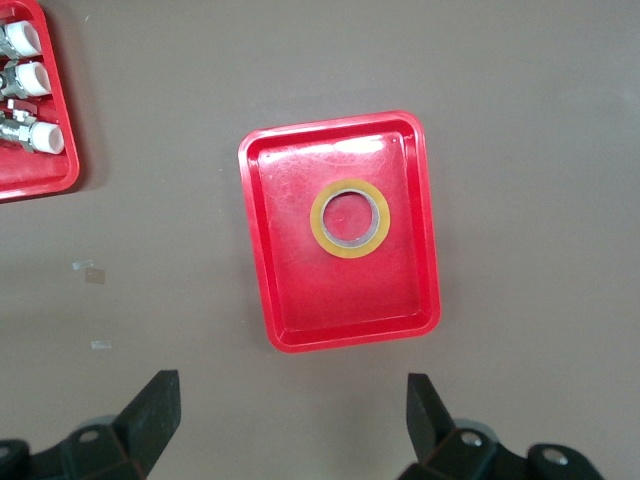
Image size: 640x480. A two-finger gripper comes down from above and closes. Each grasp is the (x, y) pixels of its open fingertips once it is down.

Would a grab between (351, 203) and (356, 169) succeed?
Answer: Yes

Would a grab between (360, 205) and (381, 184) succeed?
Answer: Yes

